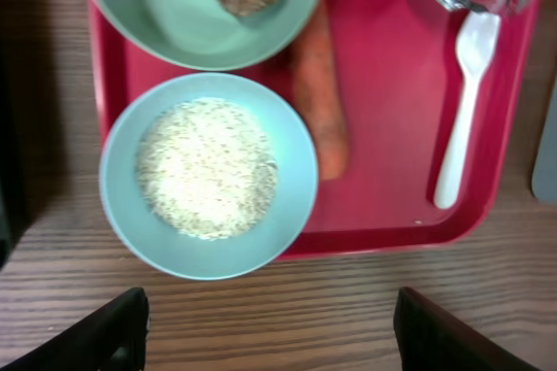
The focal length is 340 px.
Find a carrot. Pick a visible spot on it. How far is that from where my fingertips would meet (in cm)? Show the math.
Where the fingertips would meet: at (271, 304), depth ≈ 9.5 cm
Carrot: at (317, 98), depth ≈ 20.4 cm
Forward = object depth - fingertip depth = 20.4 - 9.5 = 10.9 cm
Right of the fingertips ≈ 2.7 cm
Down from the fingertips ≈ -8.7 cm
Distance = sqrt(forward^2 + right^2 + down^2) = sqrt(10.9^2 + 2.7^2 + (-8.7)^2) = 14.2 cm
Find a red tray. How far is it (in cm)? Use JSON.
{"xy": [375, 214], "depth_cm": 27.3}
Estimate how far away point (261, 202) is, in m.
0.228
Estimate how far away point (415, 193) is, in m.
0.277
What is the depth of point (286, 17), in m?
0.186
